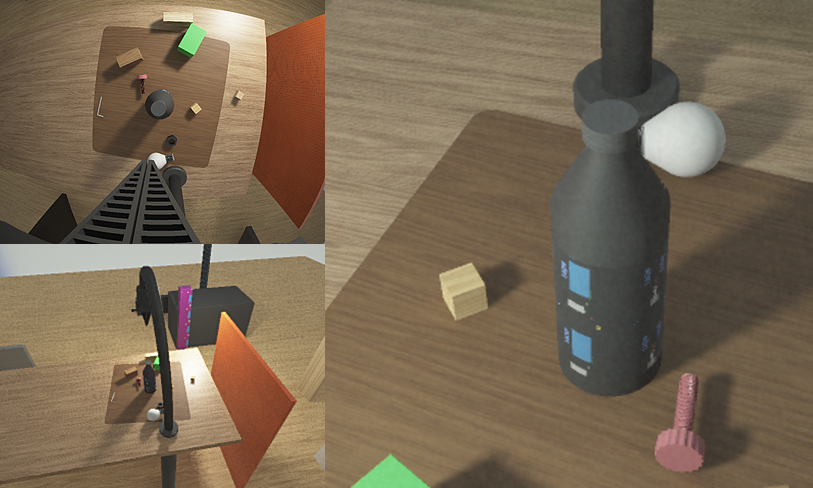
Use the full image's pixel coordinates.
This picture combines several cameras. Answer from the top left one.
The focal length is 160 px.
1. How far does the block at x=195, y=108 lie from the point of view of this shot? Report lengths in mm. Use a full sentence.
The z-distance from the camera to the block at x=195, y=108 is 491 millimetres.
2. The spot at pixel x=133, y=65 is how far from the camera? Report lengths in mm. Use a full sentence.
The estimated depth of the spot at pixel x=133, y=65 from the camera is 490 millimetres.
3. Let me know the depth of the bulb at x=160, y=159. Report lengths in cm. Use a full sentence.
From the lens, the bulb at x=160, y=159 is about 50.6 centimetres away.
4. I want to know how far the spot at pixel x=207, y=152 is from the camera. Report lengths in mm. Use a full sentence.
The spot at pixel x=207, y=152 has a depth from the camera of 548 millimetres.
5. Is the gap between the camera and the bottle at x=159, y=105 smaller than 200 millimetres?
No.
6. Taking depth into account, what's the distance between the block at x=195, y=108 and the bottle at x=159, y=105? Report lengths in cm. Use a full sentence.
A string stretched from the block at x=195, y=108 to the bottle at x=159, y=105 would measure 20.4 centimetres.
